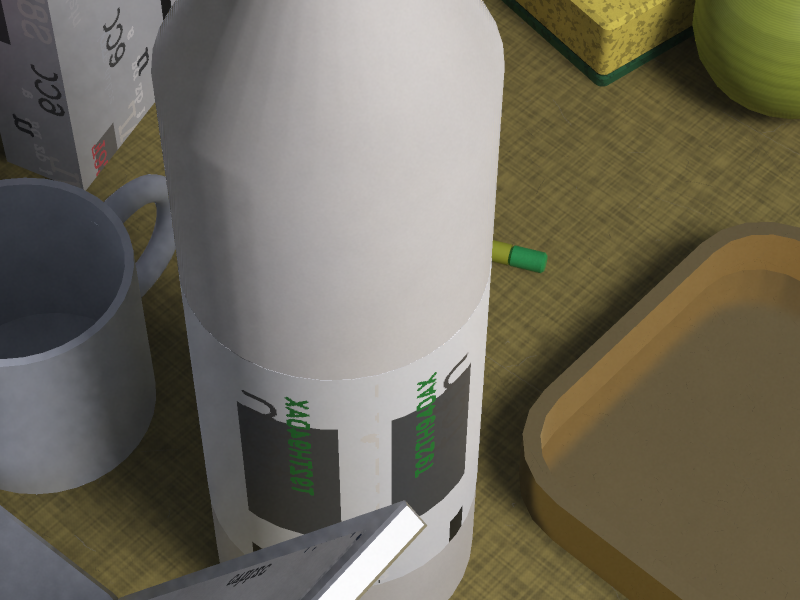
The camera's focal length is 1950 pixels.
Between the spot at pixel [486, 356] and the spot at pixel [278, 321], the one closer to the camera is the spot at pixel [278, 321].
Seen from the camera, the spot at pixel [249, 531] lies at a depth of sixty centimetres.
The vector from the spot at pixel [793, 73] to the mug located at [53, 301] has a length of twenty-nine centimetres.
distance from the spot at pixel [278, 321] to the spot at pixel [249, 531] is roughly twelve centimetres
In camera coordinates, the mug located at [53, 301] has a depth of seventy-two centimetres.
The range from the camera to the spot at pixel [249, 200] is forty-seven centimetres.
